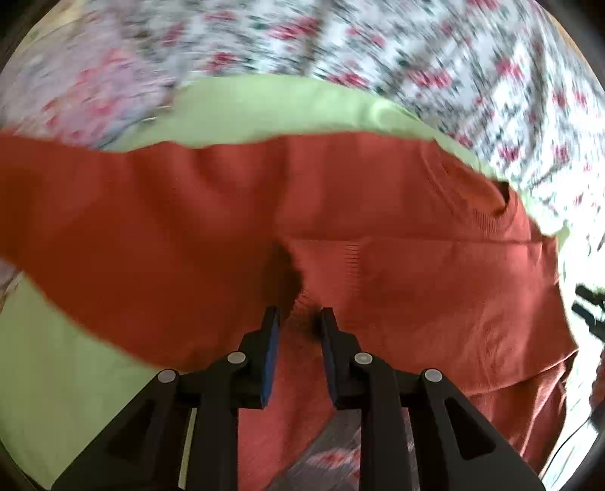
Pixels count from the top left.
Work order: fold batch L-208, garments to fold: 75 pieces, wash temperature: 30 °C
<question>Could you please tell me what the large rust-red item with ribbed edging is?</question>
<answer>A knit sweater</answer>
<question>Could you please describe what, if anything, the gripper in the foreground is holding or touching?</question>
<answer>Its jaws are open over the red sweater, and they don't appear to be gripping anything.</answer>
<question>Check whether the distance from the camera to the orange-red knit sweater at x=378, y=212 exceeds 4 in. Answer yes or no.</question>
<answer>yes</answer>
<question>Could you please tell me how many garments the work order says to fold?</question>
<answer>75 pieces</answer>
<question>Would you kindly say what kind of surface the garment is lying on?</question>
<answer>Light green and floral fabric</answer>
